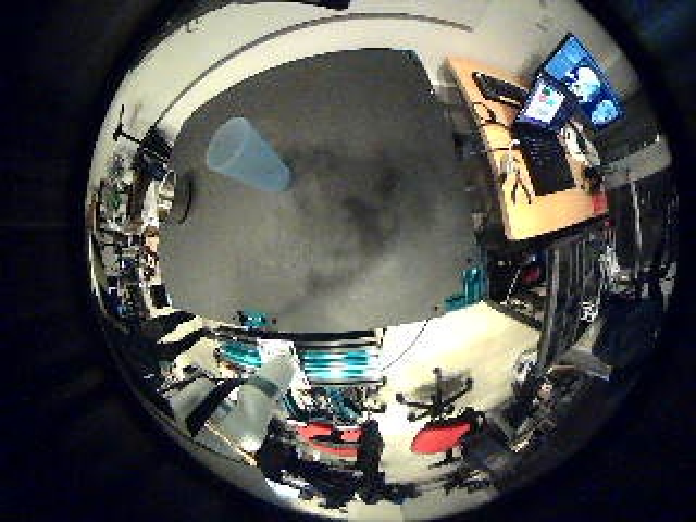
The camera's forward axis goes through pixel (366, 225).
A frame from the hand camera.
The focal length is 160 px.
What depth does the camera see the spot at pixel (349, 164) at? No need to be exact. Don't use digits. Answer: Thirty-five centimetres
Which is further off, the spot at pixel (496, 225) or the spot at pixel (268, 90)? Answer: The spot at pixel (496, 225)
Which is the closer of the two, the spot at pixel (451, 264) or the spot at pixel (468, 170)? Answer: The spot at pixel (451, 264)
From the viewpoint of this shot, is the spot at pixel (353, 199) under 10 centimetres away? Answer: No
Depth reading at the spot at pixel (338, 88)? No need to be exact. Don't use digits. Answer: Thirty-eight centimetres
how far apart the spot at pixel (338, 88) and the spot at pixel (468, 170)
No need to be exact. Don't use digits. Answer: Ninety centimetres
